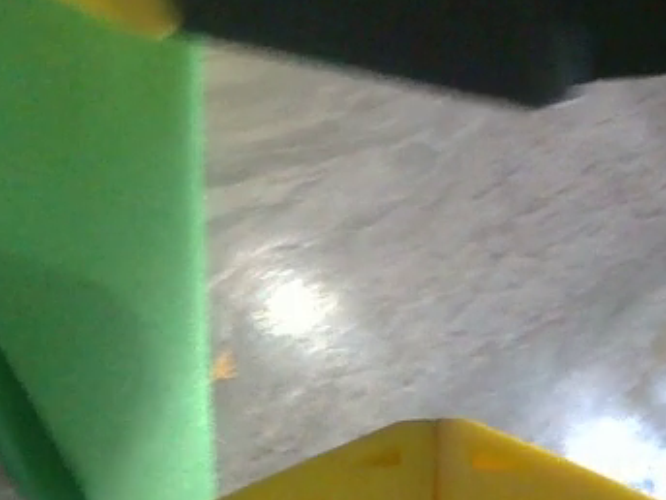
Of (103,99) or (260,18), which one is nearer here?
(260,18)

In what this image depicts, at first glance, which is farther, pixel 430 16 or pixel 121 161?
pixel 121 161

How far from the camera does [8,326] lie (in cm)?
10.0

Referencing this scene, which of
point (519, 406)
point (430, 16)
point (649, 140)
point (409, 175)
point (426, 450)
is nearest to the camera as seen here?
point (430, 16)

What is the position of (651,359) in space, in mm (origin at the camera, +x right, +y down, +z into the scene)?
(92, 32, 214)

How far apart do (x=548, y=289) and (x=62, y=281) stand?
11.1cm

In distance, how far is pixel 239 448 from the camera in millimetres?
126

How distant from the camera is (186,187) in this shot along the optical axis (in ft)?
0.367

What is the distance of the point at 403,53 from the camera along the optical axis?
6.2 centimetres

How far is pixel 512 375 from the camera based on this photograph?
170mm

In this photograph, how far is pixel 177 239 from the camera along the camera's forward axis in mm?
112

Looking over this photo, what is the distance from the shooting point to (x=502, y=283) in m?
0.163

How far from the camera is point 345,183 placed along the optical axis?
0.130m

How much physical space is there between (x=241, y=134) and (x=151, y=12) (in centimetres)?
5.2

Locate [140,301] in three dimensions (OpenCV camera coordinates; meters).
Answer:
(-0.027, 0.007, 0.110)

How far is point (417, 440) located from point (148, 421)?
0.046 meters

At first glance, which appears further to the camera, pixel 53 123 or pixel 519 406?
pixel 519 406

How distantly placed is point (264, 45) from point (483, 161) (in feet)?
0.314

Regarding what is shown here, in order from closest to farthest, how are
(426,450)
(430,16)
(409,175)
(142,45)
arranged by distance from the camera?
(430,16)
(426,450)
(142,45)
(409,175)

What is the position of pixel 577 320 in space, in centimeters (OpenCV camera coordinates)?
(6.1, 1.8, 18.5)

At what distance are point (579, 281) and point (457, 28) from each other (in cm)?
13.6

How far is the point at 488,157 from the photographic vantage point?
0.153 metres

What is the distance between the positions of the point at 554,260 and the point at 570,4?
0.118 m
